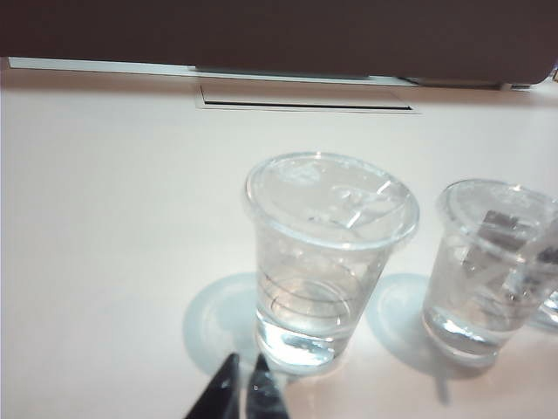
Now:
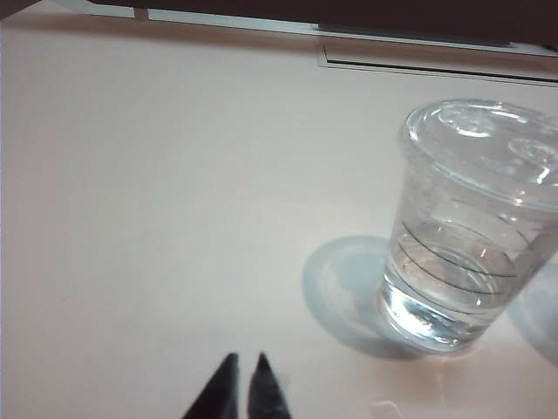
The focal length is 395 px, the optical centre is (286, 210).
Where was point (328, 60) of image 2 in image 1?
[205, 101]
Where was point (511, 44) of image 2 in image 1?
[369, 76]
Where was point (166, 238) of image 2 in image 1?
[36, 309]
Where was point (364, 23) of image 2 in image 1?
[237, 64]
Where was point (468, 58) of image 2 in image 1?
[332, 93]
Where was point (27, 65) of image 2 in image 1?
out of view
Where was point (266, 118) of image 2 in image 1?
[143, 165]
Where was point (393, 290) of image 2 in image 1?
[266, 325]
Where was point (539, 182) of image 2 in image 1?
[349, 226]
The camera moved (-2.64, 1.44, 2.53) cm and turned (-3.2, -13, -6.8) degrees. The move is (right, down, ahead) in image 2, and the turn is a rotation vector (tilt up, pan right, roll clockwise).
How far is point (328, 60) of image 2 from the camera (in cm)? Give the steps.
Match in image 1: (205, 101)
Lens distortion: small
Corrected for the turn = (205, 101) rotated by (3.2, 13, 6.8) degrees = (310, 75)
Disparity in x = 310 − 328 = -18 px
Pixels from centre = 310 − 286 = 24 px
Depth = (focal length × move right − pixels from centre × move ahead) ÷ disparity = (395 × (-2.64) − 24 × 2.53) ÷ (-18) = (-1042.8 − 60.72) ÷ (-18) = -1103.52 ÷ (-18) = 61.3 cm
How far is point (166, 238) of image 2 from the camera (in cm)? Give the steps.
Match in image 1: (36, 309)
Lens distortion: small
Corrected for the turn = (36, 309) rotated by (3.2, 13, 6.8) degrees = (142, 255)
Disparity in x = 142 − 166 = -24 px
Pixels from centre = 142 − 286 = -144 px
Depth = (focal length × move right − pixels from centre × move ahead) ÷ disparity = (395 × (-2.64) − (-144) × 2.53) ÷ (-24) = (-1042.8 − (-364.32)) ÷ (-24) = -678.48 ÷ (-24) = 28.3 cm
